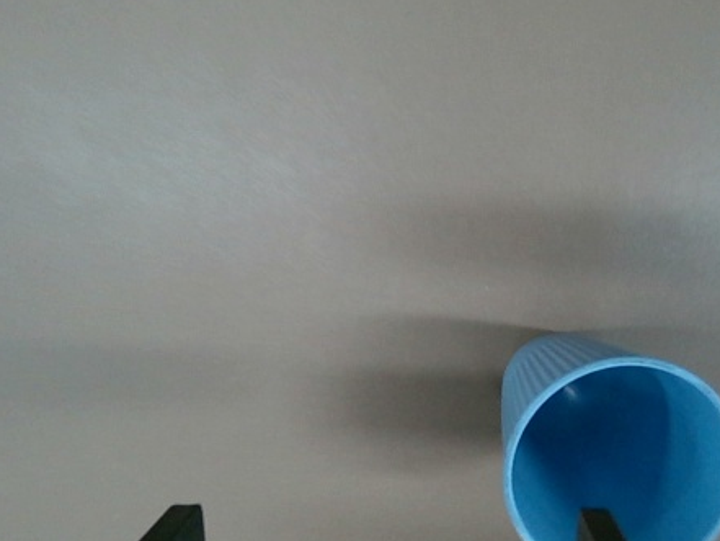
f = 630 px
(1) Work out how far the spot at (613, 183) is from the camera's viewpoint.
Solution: 28.7 centimeters
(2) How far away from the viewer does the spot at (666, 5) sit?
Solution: 27.8 centimeters
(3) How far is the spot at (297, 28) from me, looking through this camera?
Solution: 29.0 centimeters
